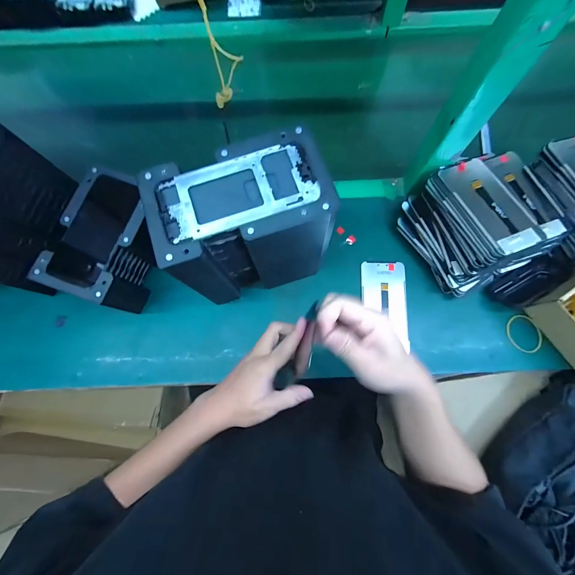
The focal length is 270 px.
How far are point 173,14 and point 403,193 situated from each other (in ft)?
2.135

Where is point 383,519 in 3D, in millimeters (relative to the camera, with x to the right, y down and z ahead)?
(83, 200, 229)

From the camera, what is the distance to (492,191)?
0.387 meters

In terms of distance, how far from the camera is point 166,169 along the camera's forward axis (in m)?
0.285

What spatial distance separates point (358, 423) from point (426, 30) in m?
0.789

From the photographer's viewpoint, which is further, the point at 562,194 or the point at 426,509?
the point at 562,194

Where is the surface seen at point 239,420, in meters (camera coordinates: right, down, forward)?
(-0.056, 0.159, 0.324)

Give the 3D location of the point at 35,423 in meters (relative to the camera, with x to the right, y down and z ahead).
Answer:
(-0.722, 0.392, 0.788)

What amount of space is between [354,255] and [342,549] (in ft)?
1.240

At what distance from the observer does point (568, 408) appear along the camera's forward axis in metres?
0.384

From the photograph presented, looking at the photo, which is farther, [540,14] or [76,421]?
[76,421]

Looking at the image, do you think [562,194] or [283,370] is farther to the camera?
[562,194]

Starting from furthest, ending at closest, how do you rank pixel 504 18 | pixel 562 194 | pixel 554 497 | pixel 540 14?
pixel 562 194 → pixel 554 497 → pixel 504 18 → pixel 540 14

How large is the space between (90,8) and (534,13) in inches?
31.76

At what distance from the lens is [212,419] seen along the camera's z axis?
0.331 meters

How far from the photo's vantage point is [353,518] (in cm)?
22.9

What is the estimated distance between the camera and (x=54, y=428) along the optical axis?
83.2 cm

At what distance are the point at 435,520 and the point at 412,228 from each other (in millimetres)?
377

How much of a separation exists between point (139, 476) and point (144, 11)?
34.86 inches

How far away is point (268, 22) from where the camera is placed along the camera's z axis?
613mm

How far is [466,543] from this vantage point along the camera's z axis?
22.2 centimetres

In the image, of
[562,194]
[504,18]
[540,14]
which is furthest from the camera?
[562,194]

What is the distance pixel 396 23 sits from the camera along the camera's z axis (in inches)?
23.01
